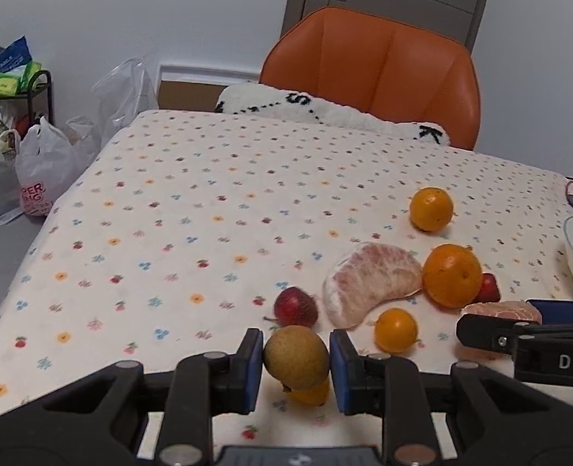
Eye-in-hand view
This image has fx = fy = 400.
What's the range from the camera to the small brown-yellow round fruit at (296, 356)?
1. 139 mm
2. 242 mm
1
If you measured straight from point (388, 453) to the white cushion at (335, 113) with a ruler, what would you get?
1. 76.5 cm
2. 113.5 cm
1
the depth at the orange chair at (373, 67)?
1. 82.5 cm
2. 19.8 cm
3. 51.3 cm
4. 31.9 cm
1
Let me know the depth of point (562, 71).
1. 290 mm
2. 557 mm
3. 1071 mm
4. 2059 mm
3
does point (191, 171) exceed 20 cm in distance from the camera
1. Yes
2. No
1
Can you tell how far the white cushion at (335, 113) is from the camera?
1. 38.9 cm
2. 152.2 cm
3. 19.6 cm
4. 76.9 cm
4
